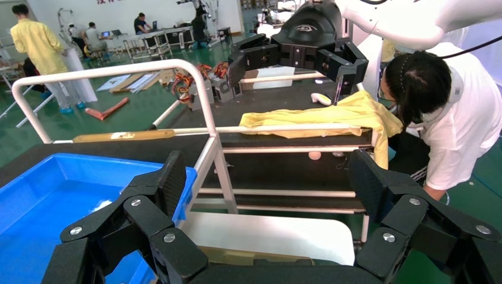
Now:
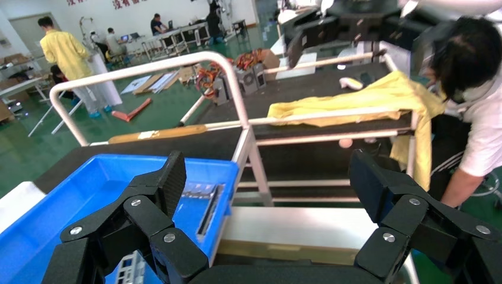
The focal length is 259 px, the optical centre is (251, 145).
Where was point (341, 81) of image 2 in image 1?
[313, 96]
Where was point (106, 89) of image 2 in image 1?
[81, 85]
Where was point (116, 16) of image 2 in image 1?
[98, 11]
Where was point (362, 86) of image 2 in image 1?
[331, 102]
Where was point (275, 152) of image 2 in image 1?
[246, 161]
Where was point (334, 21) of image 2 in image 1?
[276, 47]
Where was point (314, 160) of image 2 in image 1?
[284, 170]
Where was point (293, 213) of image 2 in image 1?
[251, 221]
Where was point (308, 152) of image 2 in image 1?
[279, 162]
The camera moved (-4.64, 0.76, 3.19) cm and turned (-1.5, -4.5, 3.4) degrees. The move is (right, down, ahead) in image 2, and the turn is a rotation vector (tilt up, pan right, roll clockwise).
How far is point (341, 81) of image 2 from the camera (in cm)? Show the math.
In image 1: (313, 96)
Lens distortion: small
Without the rotation = (313, 96) rotated by (1.5, 4.5, -3.4) degrees = (332, 83)
Shift in x = 332 − 341 = -9 px, too small to triangulate
Depth by eye ≈ 158.8 cm
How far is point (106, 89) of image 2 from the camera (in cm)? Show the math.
In image 1: (81, 85)
Lens distortion: small
Without the rotation = (81, 85) rotated by (1.5, 4.5, -3.4) degrees = (105, 90)
Shift in x = 105 − 106 = -1 px, too small to triangulate
Depth by eye ≈ 429.8 cm
